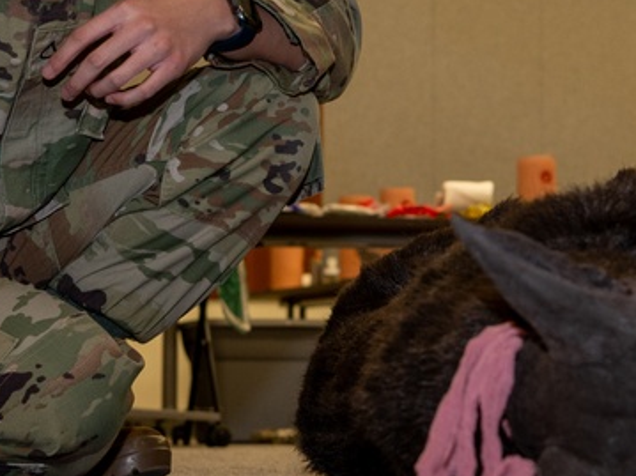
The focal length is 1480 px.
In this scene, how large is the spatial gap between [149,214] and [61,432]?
432 millimetres

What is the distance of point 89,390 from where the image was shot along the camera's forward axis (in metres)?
1.80

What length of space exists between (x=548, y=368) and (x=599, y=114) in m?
7.04

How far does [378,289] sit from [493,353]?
1.95ft

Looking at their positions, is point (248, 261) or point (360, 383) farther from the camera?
point (248, 261)

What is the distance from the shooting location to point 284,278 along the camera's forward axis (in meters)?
6.95

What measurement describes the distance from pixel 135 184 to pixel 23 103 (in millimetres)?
192

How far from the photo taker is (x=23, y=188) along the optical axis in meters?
2.12

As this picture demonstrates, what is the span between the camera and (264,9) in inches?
82.4

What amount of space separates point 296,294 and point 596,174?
2.61 metres

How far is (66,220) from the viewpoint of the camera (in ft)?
7.09

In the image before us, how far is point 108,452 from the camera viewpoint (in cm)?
199

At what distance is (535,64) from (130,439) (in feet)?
19.7

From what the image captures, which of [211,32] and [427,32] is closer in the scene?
[211,32]

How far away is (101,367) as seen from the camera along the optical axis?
182cm

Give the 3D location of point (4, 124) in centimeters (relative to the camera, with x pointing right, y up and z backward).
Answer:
(-43, 16, -209)

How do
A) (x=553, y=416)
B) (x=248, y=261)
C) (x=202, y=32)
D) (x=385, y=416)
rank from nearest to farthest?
(x=553, y=416)
(x=385, y=416)
(x=202, y=32)
(x=248, y=261)

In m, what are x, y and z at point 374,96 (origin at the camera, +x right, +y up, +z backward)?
(0.29, 0.73, -7.62)

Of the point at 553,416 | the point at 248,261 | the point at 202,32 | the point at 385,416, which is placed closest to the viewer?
the point at 553,416

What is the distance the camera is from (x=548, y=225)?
1.23 meters

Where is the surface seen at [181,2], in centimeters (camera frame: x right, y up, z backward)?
(-18, 31, -196)

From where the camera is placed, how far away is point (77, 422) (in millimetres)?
1788

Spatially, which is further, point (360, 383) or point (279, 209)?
point (279, 209)
